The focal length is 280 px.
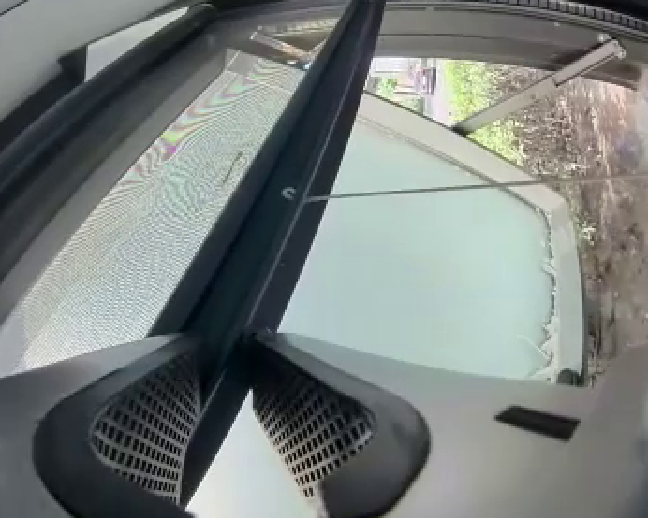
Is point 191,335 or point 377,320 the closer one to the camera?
point 191,335

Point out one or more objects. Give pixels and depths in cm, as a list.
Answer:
- bar (306, 152): 14.4 cm

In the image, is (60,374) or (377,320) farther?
(377,320)

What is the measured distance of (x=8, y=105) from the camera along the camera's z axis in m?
0.433

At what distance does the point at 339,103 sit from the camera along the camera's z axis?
0.528 ft

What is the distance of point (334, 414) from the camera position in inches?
3.21

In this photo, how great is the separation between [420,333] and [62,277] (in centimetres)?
44.9

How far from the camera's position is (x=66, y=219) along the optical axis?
24.8 centimetres

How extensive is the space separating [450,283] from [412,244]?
76 mm

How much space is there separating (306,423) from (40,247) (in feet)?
1.134

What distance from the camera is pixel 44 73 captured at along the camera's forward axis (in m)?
0.503

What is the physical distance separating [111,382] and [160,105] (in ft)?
1.406

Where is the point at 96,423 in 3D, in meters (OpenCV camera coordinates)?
(-0.047, 0.042, 0.048)

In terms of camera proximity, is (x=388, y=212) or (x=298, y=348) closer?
(x=298, y=348)

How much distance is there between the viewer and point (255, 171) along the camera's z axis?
0.438ft

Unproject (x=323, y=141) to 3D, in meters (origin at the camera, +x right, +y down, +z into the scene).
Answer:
(0.002, -0.064, 0.150)

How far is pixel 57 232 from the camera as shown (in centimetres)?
23.9

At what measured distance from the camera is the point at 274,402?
10.6cm
